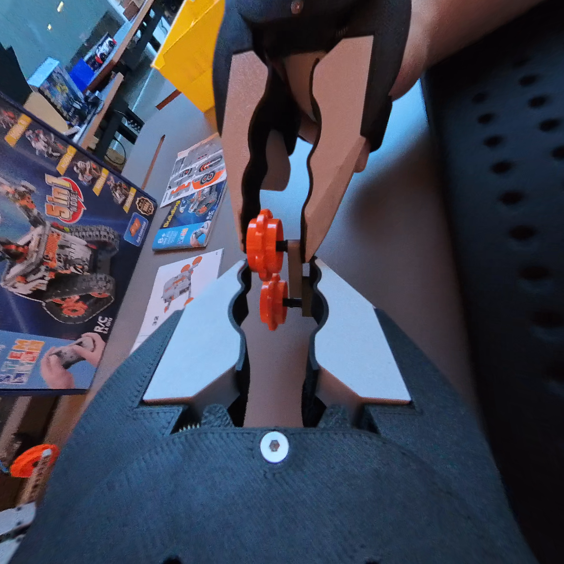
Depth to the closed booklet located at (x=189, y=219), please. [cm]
34.3
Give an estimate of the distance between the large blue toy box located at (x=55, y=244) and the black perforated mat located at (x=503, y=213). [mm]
441
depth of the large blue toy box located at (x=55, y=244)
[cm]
29.9
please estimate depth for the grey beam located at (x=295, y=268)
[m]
0.135
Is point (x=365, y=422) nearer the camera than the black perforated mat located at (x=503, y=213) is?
yes
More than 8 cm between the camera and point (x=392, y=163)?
yes
